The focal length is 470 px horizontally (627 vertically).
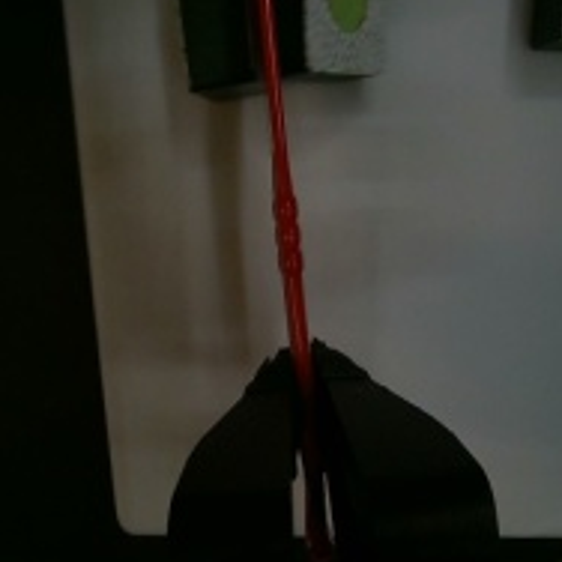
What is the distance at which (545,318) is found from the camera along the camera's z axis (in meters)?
0.179

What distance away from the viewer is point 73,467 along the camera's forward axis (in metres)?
0.207

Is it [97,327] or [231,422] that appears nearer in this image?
[231,422]

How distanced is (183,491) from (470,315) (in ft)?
0.460

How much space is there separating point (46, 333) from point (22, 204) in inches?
1.60

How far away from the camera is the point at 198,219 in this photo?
0.184 metres

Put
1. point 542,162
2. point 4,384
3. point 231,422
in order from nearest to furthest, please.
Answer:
point 231,422, point 542,162, point 4,384

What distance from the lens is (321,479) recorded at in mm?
113

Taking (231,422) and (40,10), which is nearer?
(231,422)

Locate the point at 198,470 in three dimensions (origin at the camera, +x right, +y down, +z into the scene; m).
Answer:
(-0.014, 0.024, 0.079)

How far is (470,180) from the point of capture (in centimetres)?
17.3

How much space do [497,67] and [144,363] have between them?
0.526ft

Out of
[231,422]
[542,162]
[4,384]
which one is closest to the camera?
[231,422]

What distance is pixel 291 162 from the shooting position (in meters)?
0.177

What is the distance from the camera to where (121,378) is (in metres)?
0.198

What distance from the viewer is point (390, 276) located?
181mm

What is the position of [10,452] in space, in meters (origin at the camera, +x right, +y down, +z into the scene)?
(-0.122, 0.058, 0.209)

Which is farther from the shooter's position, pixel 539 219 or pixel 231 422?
pixel 539 219

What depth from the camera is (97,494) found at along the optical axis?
0.684 ft

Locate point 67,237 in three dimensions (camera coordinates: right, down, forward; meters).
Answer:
(-0.086, -0.013, 0.190)

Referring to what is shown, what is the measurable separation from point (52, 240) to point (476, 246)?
0.550ft

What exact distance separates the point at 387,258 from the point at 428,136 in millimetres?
37
